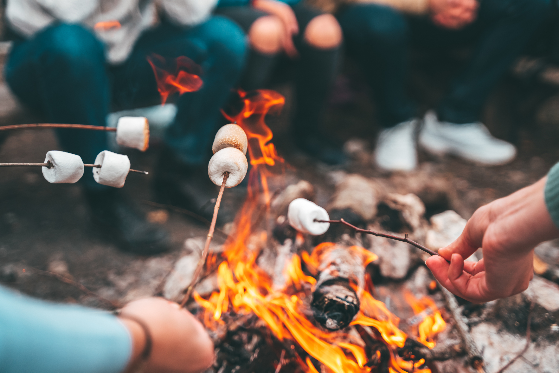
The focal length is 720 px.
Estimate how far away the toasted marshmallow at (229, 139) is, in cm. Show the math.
Endpoints: (212, 144), (247, 144)
Actual span ≈ 2.9 cm
Span in the image = 247 − 212 = 35 px
Depth = focal length × actual span ÷ span in the image = 720 × 2.9 ÷ 35 = 59.7 cm
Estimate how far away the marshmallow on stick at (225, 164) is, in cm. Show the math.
Endpoints: (227, 147), (227, 187)
Actual span ≈ 3.2 cm
Span in the image = 187 − 147 = 40 px
Depth = focal length × actual span ÷ span in the image = 720 × 3.2 ÷ 40 = 57.6 cm
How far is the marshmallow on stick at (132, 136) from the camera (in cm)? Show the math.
Endpoints: (141, 116), (141, 151)
Actual span ≈ 3.2 cm
Span in the image = 151 − 116 = 35 px
Depth = focal length × actual span ÷ span in the image = 720 × 3.2 ÷ 35 = 65.8 cm
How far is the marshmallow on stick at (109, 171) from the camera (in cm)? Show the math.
Endpoints: (94, 161), (129, 170)
Actual span ≈ 3.1 cm
Span in the image = √((129 − 94)² + (170 − 161)²) = 36 px
Depth = focal length × actual span ÷ span in the image = 720 × 3.1 ÷ 36 = 62.0 cm
